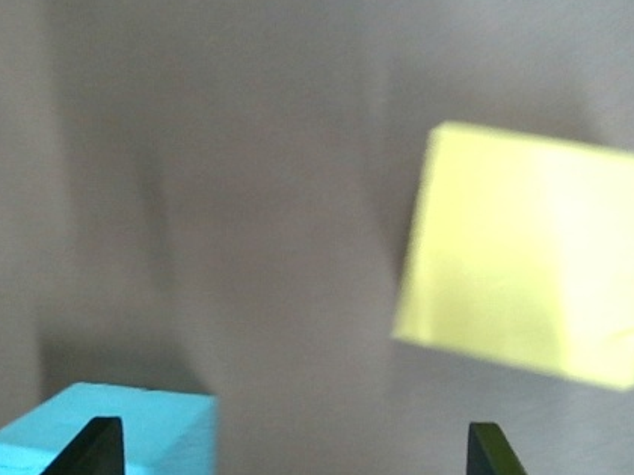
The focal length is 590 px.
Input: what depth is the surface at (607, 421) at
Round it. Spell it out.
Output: Twenty-one centimetres.
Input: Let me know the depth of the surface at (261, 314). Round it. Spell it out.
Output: Twenty-three centimetres.
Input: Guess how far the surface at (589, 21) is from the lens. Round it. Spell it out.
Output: Twenty centimetres.
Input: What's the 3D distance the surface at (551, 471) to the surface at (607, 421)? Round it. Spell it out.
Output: Three centimetres.
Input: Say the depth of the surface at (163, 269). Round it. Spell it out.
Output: Twenty-four centimetres.
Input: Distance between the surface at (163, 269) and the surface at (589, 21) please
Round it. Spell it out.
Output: Eighteen centimetres.
